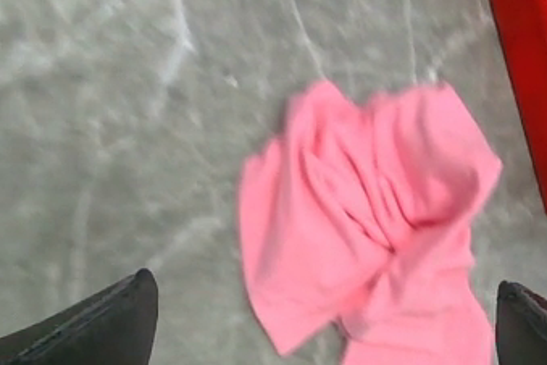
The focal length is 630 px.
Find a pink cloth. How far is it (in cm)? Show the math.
Position in the image: (360, 201)
Edges: (240, 239), (468, 248)
Apparent size = sqrt((468 - 240)**2 + (248 - 239)**2) = 228 px
Physical size ~ 16.8 cm
Distance = focal length * physical size / apparent size = 630 * 16.8 / 228 = 46.4 cm
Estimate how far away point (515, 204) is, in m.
0.66
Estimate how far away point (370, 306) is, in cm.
44.3
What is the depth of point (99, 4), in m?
0.41
